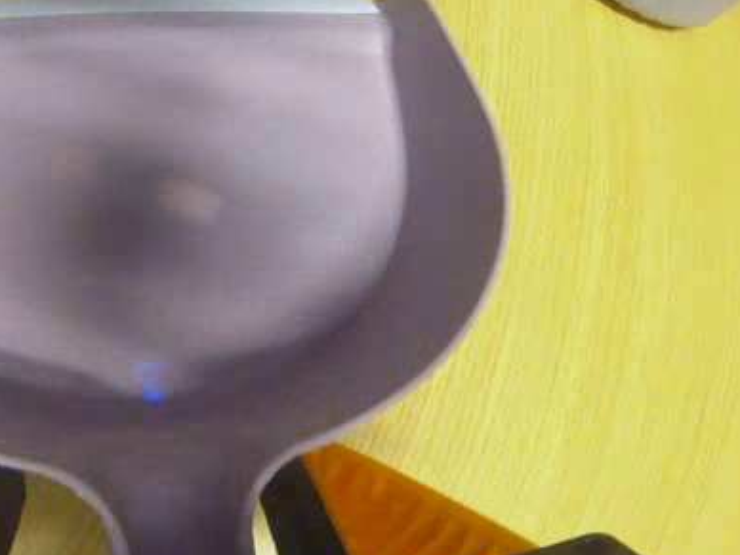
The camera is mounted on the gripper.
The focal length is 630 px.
How much further from the camera does the spot at (622,281) appear to be than the spot at (199,138) (inches)? Answer: 2.4 inches
How much further from the camera does the spot at (620,433) appear to be than the spot at (422,533) (inches)? Answer: 4.0 inches
How much further from the camera does the spot at (487,18) appear to be than the spot at (500,292) (inches)? Answer: 1.3 inches
Give me the range from the camera to the spot at (16,277). Give it in inches. Answer: 5.7 inches
Could you tell me how far apart the spot at (620,433) and the spot at (199,138) really are (inches)? Answer: 7.6 inches
